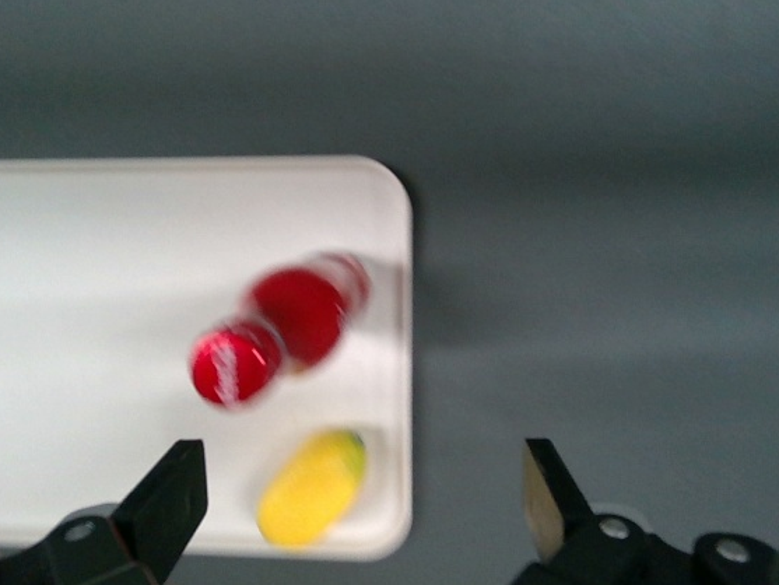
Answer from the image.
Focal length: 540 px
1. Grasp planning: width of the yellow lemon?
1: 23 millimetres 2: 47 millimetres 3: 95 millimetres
2
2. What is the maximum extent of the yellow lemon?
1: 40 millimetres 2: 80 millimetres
2
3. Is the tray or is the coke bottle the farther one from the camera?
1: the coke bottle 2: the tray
2
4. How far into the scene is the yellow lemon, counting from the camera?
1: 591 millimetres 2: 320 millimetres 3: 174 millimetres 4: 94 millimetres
2
